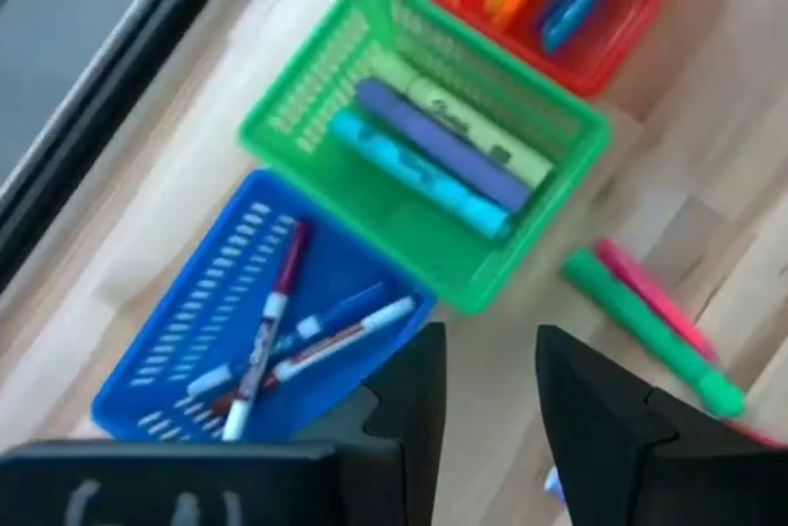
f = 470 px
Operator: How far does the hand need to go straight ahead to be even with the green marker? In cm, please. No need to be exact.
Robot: 13
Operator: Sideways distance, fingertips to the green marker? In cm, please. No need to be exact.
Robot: 9 right
